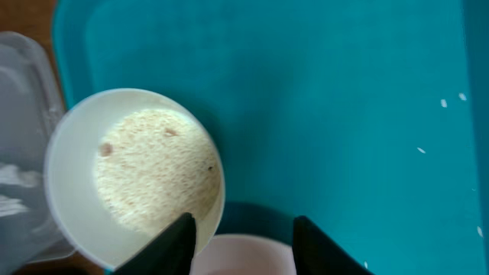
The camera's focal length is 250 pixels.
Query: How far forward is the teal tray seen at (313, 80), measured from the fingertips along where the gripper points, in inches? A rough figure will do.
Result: 4 in
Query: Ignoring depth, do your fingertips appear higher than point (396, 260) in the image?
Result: yes
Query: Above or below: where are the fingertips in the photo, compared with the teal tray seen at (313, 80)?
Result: below
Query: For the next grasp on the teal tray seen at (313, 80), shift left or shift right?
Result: right
